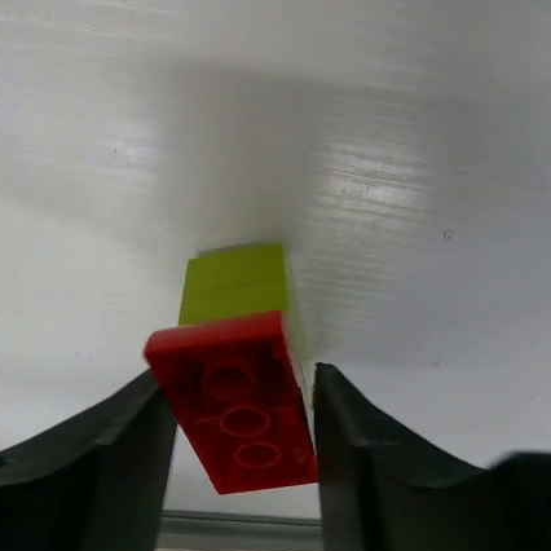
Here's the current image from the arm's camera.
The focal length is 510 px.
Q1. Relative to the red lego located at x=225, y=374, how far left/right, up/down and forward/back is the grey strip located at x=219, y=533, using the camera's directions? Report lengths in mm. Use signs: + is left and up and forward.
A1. (+17, -116, +183)

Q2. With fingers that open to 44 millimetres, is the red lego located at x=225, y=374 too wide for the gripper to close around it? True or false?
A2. false

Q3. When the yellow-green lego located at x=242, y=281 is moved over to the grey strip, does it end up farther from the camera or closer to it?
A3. farther

